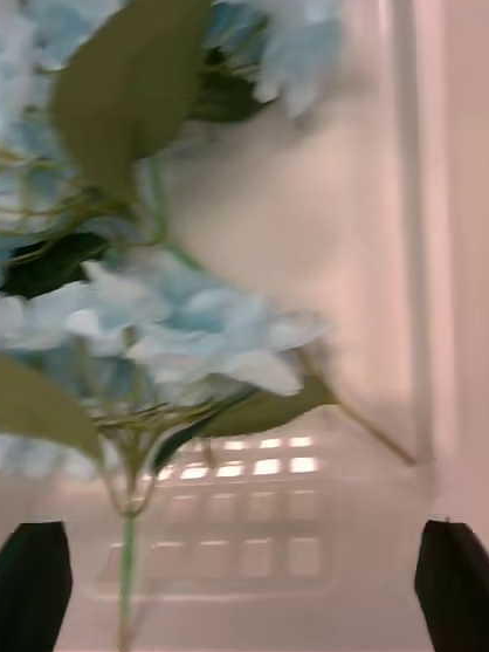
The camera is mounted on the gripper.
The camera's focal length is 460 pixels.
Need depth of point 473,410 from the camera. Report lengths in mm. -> 286 mm
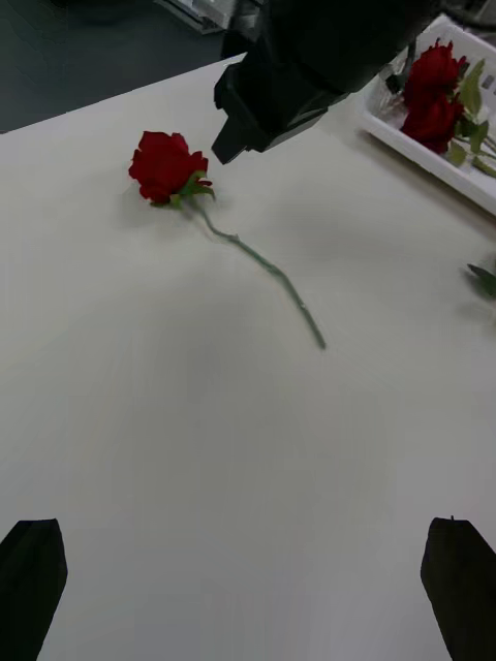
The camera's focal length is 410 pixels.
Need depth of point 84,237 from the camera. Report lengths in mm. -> 428 mm
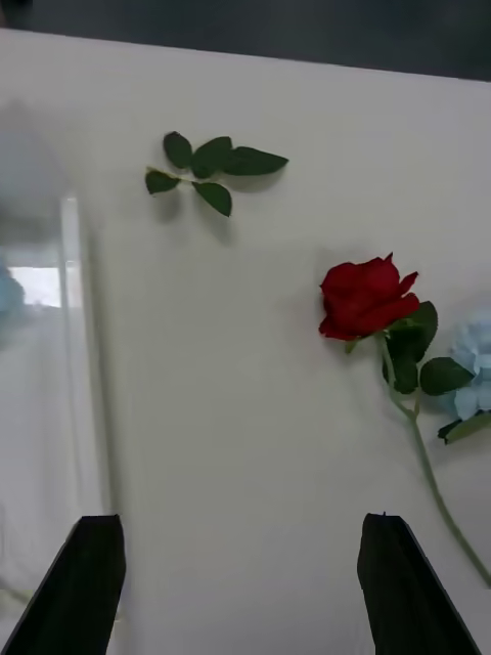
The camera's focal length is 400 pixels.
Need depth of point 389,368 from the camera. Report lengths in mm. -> 363 mm
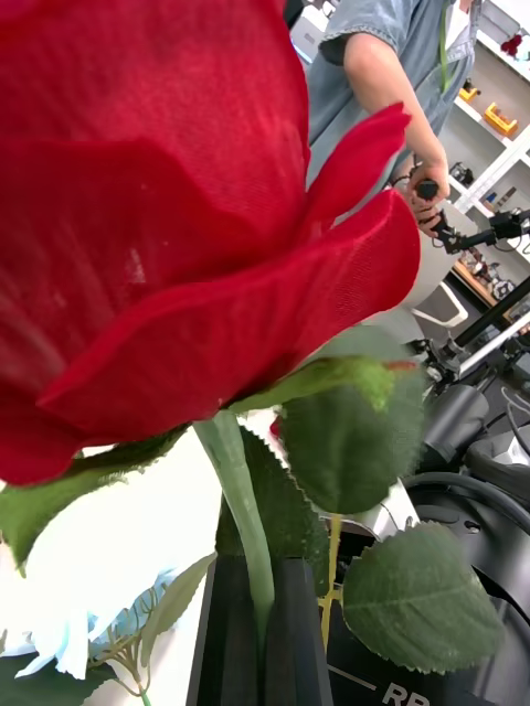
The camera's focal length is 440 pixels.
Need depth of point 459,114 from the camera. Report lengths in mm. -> 4760 mm
